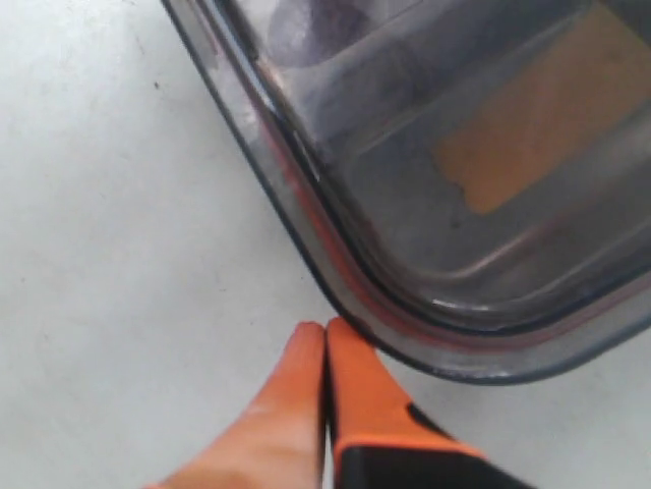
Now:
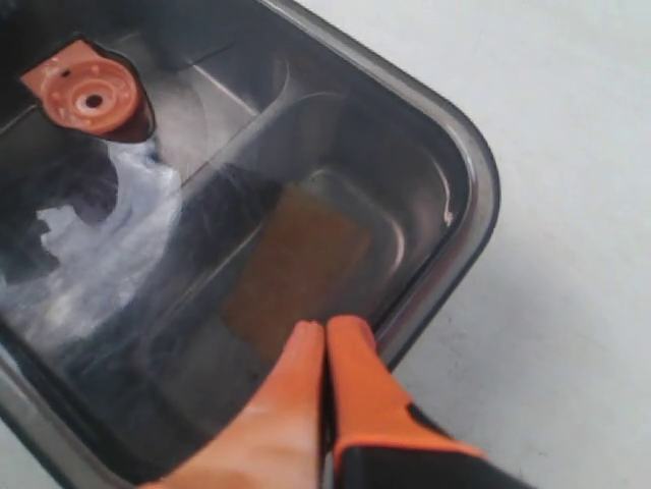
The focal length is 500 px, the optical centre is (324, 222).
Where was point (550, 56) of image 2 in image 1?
out of view
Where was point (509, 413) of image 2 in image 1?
out of view
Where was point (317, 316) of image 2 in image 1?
[558, 182]
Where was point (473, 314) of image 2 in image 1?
out of view
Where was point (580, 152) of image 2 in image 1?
out of view
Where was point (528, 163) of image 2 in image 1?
out of view
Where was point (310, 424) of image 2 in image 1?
on the gripper
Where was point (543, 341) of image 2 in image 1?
out of view
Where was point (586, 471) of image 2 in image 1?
out of view
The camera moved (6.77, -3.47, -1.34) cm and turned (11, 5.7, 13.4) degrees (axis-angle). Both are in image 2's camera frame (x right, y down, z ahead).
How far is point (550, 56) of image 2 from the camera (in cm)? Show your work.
In image 1: out of view, so can't triangulate
Depth by eye ≈ 27.6 cm
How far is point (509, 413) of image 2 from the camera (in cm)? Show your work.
In image 1: out of view, so can't triangulate
Depth by eye ≈ 20.3 cm
